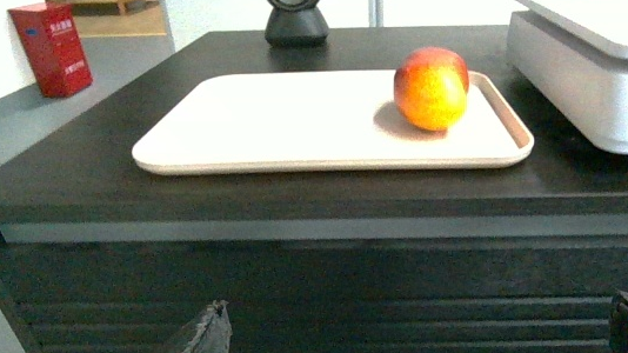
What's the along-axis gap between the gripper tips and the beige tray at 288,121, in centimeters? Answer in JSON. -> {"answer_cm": 34.3}
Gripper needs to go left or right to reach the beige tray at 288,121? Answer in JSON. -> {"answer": "left"}
